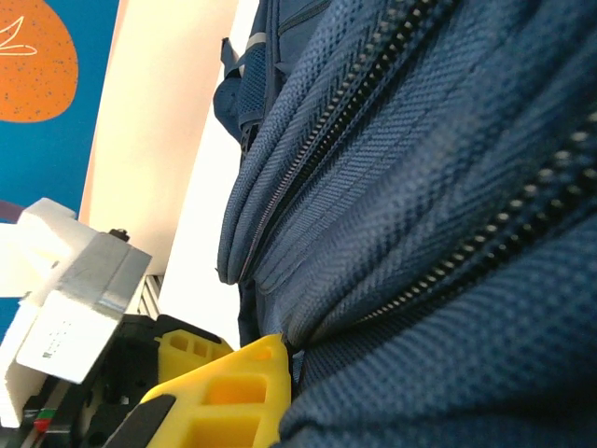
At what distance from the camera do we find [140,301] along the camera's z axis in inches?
27.08

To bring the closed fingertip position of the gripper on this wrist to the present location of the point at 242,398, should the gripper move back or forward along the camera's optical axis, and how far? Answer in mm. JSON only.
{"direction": "back", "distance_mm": 23}

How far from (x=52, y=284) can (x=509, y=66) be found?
0.141 metres

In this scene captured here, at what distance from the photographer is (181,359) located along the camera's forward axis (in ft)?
0.615

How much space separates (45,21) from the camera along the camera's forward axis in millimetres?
450

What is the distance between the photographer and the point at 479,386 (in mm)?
43

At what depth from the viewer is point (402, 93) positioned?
66 millimetres

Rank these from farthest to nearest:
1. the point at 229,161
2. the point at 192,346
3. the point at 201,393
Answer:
the point at 229,161
the point at 192,346
the point at 201,393

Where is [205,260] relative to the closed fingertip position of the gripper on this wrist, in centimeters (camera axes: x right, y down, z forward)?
(-12.0, 1.4, 38.3)

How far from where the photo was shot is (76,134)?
514mm

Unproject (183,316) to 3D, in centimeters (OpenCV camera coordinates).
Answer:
(-16.1, 13.1, 51.8)

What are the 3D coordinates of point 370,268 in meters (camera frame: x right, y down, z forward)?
(0.013, 0.008, 0.063)

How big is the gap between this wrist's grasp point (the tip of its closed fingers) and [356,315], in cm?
3.3

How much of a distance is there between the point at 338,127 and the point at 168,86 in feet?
1.781

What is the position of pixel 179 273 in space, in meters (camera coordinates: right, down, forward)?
(-0.175, 0.073, 0.548)

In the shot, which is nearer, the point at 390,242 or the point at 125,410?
the point at 390,242

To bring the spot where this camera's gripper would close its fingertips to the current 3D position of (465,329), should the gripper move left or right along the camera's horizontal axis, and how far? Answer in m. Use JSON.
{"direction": "right", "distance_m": 0.020}

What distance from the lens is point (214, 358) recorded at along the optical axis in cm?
20.0

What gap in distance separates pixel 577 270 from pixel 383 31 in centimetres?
4.8

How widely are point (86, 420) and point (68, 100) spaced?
481 mm

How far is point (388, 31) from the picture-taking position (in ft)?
0.208

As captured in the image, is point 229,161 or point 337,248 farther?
point 229,161

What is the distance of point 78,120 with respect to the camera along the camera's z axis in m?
0.508

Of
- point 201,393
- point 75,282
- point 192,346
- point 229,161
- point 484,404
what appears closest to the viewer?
point 484,404

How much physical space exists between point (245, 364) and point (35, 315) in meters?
0.096

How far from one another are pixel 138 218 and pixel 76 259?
0.513 metres
